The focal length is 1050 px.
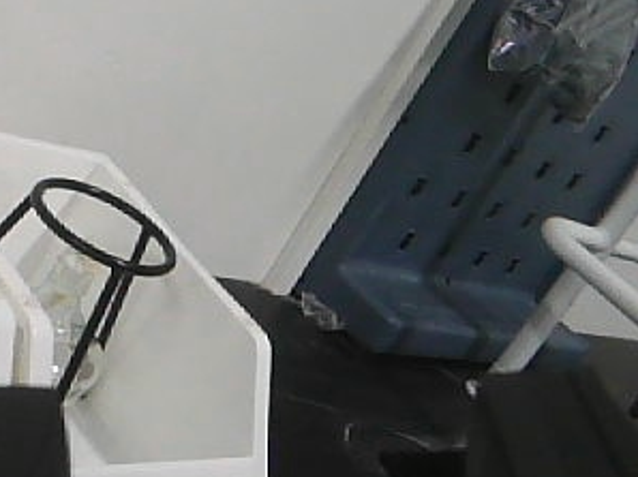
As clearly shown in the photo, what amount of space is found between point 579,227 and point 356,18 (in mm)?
255

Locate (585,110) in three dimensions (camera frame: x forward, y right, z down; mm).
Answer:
(922, 230, -111)

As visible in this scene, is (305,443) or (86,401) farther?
(305,443)

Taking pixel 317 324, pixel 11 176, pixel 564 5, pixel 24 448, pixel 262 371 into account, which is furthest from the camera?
pixel 317 324

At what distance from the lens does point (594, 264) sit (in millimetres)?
840

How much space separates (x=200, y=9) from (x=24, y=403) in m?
0.67

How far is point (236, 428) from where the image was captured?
54.0cm

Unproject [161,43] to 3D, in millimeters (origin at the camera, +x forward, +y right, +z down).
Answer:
(745, -112, -139)

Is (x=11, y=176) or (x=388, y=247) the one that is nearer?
(x=11, y=176)

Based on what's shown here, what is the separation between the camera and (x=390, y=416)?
0.87m

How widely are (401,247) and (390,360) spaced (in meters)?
0.11

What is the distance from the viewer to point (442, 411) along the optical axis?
93.6 cm

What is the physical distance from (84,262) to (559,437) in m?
0.48

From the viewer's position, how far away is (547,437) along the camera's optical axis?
0.10 meters

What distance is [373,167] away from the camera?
35.56 inches

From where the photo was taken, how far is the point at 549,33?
837 millimetres

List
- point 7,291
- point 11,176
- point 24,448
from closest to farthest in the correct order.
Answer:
point 24,448
point 7,291
point 11,176

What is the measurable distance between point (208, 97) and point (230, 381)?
0.31 metres

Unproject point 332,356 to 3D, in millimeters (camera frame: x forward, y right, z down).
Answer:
(903, 11, 100)

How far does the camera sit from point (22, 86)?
0.70m

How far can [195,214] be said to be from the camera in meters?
0.86

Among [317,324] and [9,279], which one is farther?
[317,324]

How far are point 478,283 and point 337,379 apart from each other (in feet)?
0.92
